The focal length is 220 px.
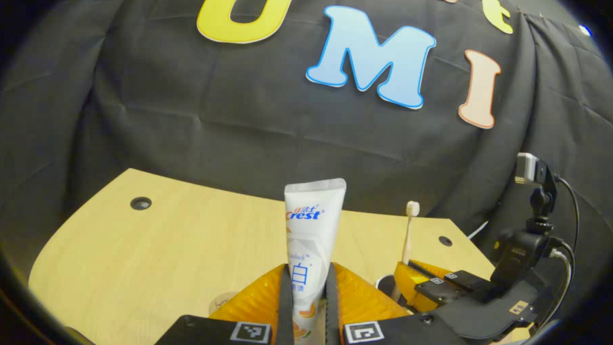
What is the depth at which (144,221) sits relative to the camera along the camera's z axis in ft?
1.340

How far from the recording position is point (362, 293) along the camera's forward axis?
9.5 centimetres

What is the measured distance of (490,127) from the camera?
2.441ft

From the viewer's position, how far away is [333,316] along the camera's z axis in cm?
7.6

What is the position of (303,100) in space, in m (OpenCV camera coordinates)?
(-0.010, -0.276, 0.698)

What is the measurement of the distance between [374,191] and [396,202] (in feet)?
0.435

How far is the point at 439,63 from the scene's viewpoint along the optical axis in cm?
64.4

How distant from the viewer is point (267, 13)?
1.884 feet

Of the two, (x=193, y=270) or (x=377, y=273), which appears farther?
(x=377, y=273)

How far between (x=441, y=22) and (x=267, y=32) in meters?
0.721

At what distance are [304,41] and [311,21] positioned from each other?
10.3 centimetres

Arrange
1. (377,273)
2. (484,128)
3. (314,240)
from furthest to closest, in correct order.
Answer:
1. (484,128)
2. (377,273)
3. (314,240)

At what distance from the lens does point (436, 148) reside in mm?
794

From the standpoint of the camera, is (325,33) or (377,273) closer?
(377,273)

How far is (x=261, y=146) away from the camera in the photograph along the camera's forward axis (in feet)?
2.432

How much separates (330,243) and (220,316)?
71 millimetres

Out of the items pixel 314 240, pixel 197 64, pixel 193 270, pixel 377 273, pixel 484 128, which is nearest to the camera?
pixel 314 240

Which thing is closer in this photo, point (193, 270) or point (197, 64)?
point (193, 270)

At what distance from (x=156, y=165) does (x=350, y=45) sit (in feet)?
2.903

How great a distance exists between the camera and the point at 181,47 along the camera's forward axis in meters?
0.569

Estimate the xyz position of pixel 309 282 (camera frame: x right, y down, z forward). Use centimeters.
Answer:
(0.1, 6.8, 10.4)

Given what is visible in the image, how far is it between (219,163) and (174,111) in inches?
10.98

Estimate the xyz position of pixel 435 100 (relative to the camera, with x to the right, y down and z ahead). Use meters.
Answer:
(0.510, -0.322, 0.711)
